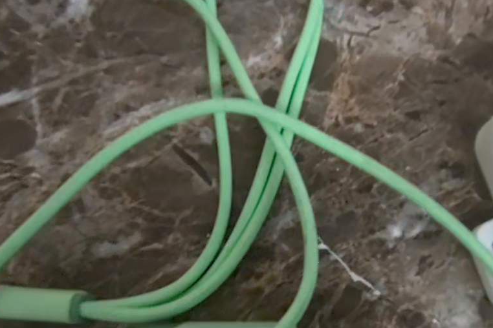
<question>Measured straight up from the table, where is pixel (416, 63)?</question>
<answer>It's 0.0 cm up.</answer>
